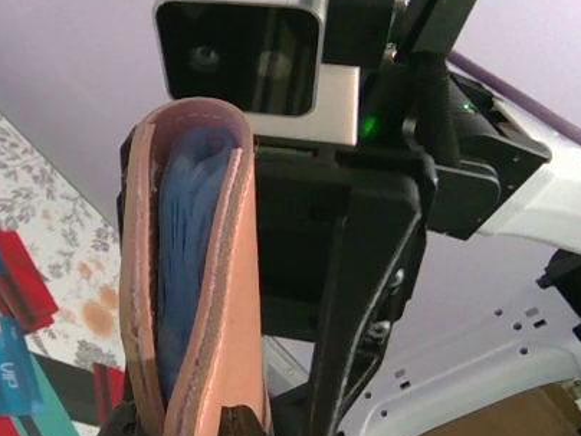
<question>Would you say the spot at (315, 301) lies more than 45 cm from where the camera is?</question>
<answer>No</answer>
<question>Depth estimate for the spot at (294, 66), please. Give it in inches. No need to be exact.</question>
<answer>About 7 in</answer>
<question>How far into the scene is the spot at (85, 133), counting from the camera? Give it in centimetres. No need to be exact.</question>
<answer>About 74 cm</answer>
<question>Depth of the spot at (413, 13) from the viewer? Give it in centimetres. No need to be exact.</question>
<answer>About 24 cm</answer>
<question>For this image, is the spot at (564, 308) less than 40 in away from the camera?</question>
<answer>Yes</answer>
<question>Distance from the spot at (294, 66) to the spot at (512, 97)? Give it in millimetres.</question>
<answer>About 209 mm</answer>
